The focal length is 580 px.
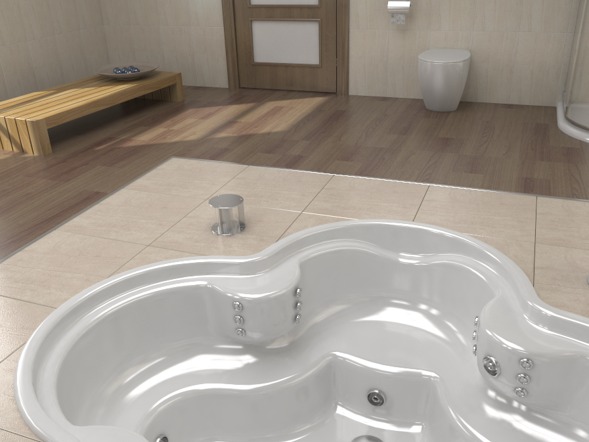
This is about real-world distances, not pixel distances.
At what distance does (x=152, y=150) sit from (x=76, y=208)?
2.86ft

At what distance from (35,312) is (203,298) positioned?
1.97 ft

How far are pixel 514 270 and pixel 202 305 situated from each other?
3.87 feet

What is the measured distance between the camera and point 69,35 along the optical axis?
15.9ft

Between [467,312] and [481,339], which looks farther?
[467,312]

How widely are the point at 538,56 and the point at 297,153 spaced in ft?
6.35

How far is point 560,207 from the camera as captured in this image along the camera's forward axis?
2639 mm

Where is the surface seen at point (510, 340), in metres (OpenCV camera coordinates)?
(0.69, 0.38, 1.86)

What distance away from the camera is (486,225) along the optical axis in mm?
2498

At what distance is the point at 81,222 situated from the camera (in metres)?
2.65

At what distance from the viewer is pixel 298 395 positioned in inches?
89.5

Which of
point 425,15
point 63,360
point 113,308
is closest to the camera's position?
point 63,360

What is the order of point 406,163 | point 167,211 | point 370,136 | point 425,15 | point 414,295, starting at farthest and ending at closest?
point 425,15 → point 370,136 → point 406,163 → point 167,211 → point 414,295

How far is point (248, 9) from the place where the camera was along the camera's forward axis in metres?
4.68

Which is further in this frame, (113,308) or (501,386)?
(113,308)

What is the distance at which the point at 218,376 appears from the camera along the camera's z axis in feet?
7.44

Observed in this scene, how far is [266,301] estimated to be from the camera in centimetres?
216

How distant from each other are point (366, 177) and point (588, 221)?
1.06 metres

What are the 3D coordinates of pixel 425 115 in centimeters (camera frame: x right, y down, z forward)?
(91, -74, 406)

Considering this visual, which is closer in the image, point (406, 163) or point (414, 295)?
point (414, 295)

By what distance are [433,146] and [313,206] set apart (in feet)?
3.62

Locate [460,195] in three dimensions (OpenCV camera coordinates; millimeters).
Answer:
(796, -123, 2794)

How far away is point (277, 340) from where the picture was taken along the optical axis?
2368 millimetres
